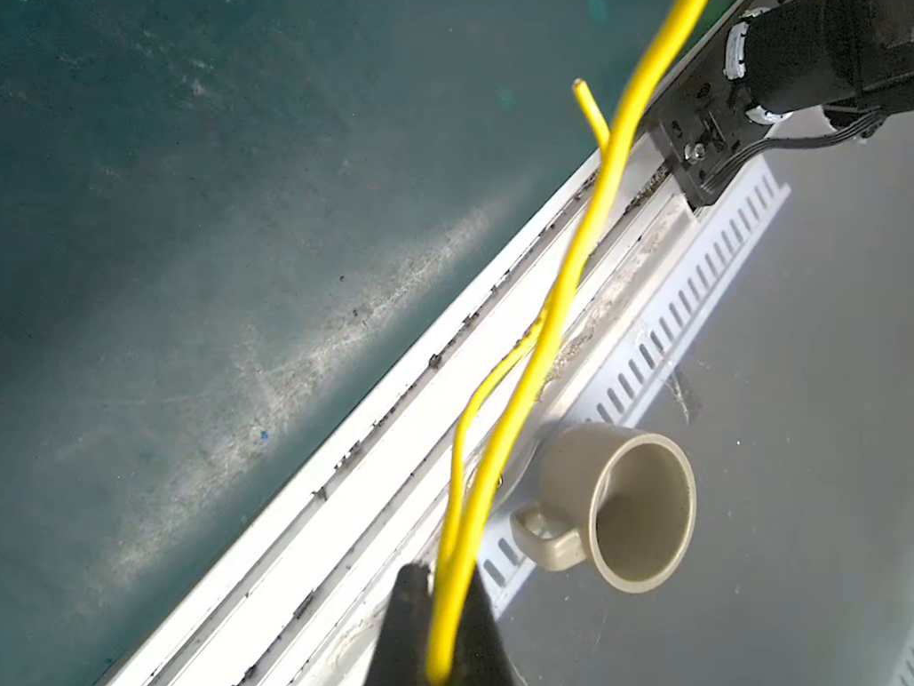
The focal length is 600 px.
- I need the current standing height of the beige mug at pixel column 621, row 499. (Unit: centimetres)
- 5.6 cm
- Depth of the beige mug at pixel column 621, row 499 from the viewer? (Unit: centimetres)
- 31.5 cm
